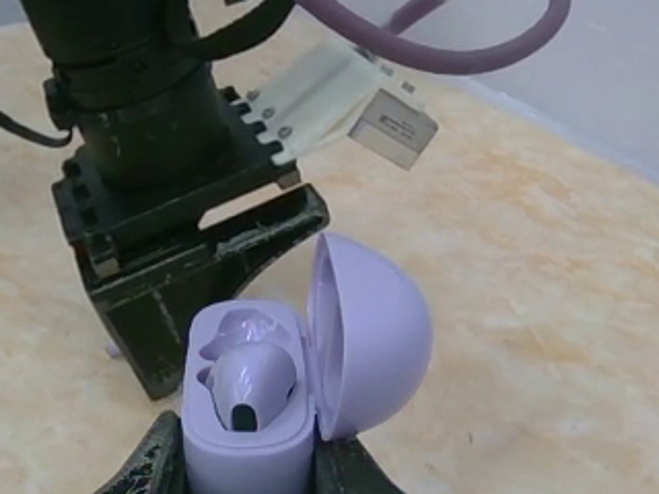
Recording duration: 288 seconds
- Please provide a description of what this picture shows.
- An open lilac case with a rounded lid is seen close up at the bottom of the view, with a black mechanical device, a flat pale ribbon and a purple cable behind it on a beige mottled surface.
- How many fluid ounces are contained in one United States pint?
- One United States pint contains 16 US fluid ounces.
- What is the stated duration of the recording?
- The stated duration of the recording is 288 seconds.
- Please tell me the depth of the lilac charging case near (x=248, y=464) as seen from the camera.
- 4.4 inches.
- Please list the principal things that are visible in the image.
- Lilac case, black device, pale ribbon, purple cable, beige surface
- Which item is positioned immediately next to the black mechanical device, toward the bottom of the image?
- The open lilac case
